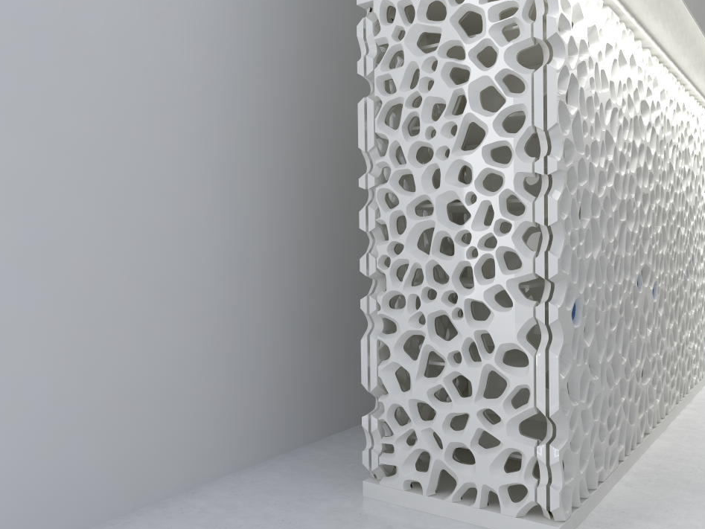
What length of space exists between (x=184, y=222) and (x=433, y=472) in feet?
7.28

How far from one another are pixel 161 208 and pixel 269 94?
4.47ft

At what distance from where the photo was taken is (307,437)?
535 centimetres

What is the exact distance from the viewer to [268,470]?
4.73 m

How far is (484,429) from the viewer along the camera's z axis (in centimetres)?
371

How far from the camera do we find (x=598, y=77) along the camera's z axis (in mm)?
4067

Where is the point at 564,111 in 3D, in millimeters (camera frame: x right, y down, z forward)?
(1146, -825, 3580)

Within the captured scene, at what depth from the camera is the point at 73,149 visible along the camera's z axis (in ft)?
12.1

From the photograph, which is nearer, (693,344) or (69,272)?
(69,272)

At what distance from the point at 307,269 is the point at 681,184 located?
3.71m

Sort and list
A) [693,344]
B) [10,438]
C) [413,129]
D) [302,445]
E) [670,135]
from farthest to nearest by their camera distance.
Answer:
[693,344]
[670,135]
[302,445]
[413,129]
[10,438]

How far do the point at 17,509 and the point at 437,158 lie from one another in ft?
9.72

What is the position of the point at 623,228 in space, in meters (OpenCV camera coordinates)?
(1.88, -0.25, 4.60)

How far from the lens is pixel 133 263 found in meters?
4.00

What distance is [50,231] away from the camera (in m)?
3.57

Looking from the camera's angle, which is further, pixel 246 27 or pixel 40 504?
pixel 246 27

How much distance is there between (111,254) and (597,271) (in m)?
2.94

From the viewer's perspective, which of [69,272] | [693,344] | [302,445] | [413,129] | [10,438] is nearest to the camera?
[10,438]

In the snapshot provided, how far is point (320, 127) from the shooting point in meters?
5.47

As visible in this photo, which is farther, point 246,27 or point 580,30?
point 246,27

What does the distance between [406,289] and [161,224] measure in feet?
5.25

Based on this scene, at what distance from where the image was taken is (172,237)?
13.9ft

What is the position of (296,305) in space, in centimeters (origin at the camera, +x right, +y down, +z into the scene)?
(-44, 32, 523)
